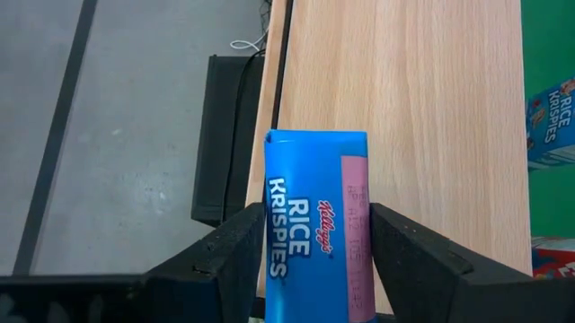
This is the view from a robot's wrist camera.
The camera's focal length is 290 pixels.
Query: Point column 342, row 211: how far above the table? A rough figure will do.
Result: 0.13m
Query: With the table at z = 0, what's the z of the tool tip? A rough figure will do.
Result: 0.12m
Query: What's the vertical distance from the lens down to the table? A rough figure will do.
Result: 0.23m
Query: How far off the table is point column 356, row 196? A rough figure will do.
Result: 0.13m
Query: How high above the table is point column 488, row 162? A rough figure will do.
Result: 0.00m
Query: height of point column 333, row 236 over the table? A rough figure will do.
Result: 0.13m
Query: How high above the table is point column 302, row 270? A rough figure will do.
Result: 0.13m
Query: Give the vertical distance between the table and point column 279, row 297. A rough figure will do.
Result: 0.13m
